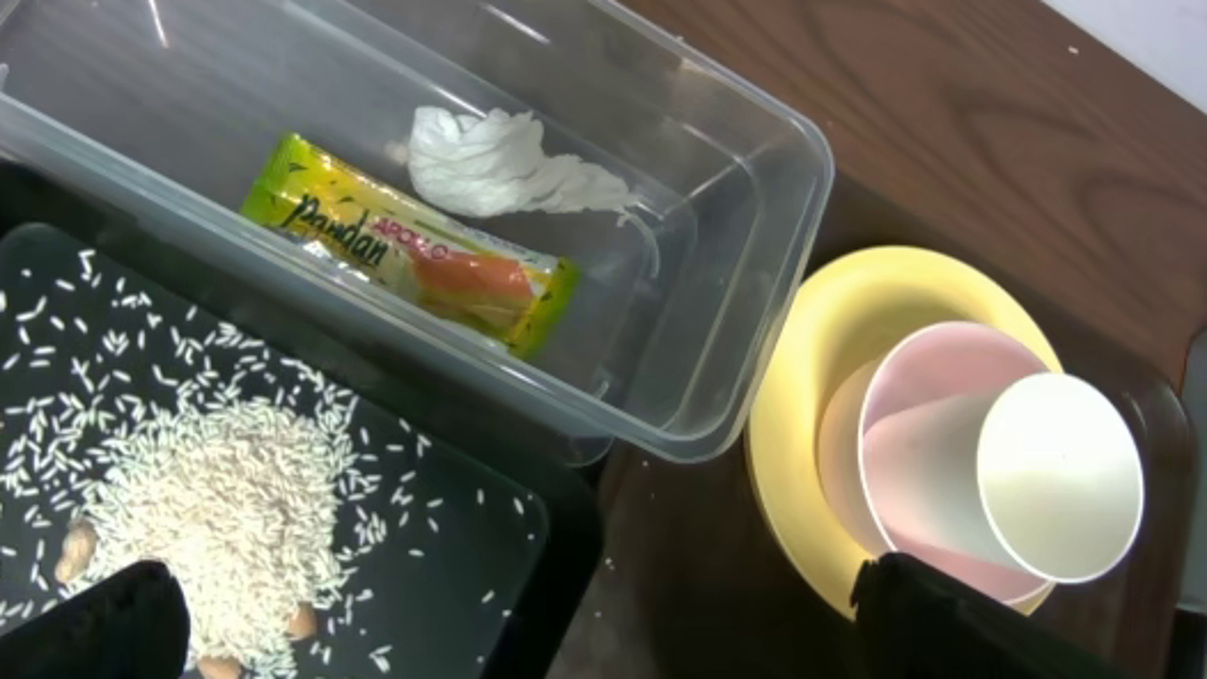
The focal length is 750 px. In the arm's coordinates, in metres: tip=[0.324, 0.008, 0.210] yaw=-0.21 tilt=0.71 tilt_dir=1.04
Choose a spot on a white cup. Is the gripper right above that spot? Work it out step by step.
White cup: pixel (1056, 478)
Going straight down, the gripper lands at: (372, 526)
Gap right in the picture ≈ 0.252 m
Gap up in the picture ≈ 0.019 m
Picture right, in the arm's axes = (cos(yaw), sin(yaw)) = (cos(-0.21), sin(-0.21)) = (0.978, -0.208)
Picture up, in the arm's axes = (-sin(yaw), cos(yaw)) = (0.208, 0.978)
Move = gap right × picture right + gap up × picture up = 0.252 × (0.978, -0.208) + 0.019 × (0.208, 0.978) = (0.250, -0.034) m
Goal = tip + move = (0.324, 0.008) + (0.250, -0.034) = (0.574, -0.026) m
Length of the move = √(0.250² + (-0.034)²) = 0.252 m
Lined up (within 0.02 m)? 0.252 ≥ 0.02, so no
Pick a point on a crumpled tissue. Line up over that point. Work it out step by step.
Crumpled tissue: pixel (499, 161)
Going straight down, the gripper lands at: (372, 526)
Gap right in the picture ≈ 0.041 m
Gap up in the picture ≈ 0.145 m
Picture right, in the arm's axes = (cos(yaw), sin(yaw)) = (cos(-0.21), sin(-0.21)) = (0.978, -0.208)
Picture up, in the arm's axes = (-sin(yaw), cos(yaw)) = (0.208, 0.978)
Move = gap right × picture right + gap up × picture up = 0.041 × (0.978, -0.208) + 0.145 × (0.208, 0.978) = (0.070, 0.133) m
Goal = tip + move = (0.324, 0.008) + (0.070, 0.133) = (0.394, 0.141) m
Length of the move = √(0.070² + 0.133²) = 0.150 m
Lined up already (within 0.02 m)? 0.150 ≥ 0.02, so no
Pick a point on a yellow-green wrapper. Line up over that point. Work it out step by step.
Yellow-green wrapper: pixel (407, 242)
Going straight down, the gripper lands at: (372, 526)
Gap right in the picture ≈ 0.007 m
Gap up in the picture ≈ 0.114 m
Picture right, in the arm's axes = (cos(yaw), sin(yaw)) = (cos(-0.21), sin(-0.21)) = (0.978, -0.208)
Picture up, in the arm's axes = (-sin(yaw), cos(yaw)) = (0.208, 0.978)
Move = gap right × picture right + gap up × picture up = 0.007 × (0.978, -0.208) + 0.114 × (0.208, 0.978) = (0.031, 0.110) m
Goal = tip + move = (0.324, 0.008) + (0.031, 0.110) = (0.355, 0.118) m
Length of the move = √(0.031² + 0.110²) = 0.114 m
Lined up already (within 0.02 m)? 0.114 ≥ 0.02, so no
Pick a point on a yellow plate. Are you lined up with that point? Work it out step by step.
Yellow plate: pixel (811, 425)
Going straight down, the gripper lands at: (372, 526)
Gap right in the picture ≈ 0.200 m
Gap up in the picture ≈ 0.045 m
Picture right, in the arm's axes = (cos(yaw), sin(yaw)) = (cos(-0.21), sin(-0.21)) = (0.978, -0.208)
Picture up, in the arm's axes = (-sin(yaw), cos(yaw)) = (0.208, 0.978)
Move = gap right × picture right + gap up × picture up = 0.200 × (0.978, -0.208) + 0.045 × (0.208, 0.978) = (0.205, 0.002) m
Goal = tip + move = (0.324, 0.008) + (0.205, 0.002) = (0.529, 0.010) m
Length of the move = √(0.205² + 0.002²) = 0.205 m
Lined up (within 0.02 m)? 0.205 ≥ 0.02, so no
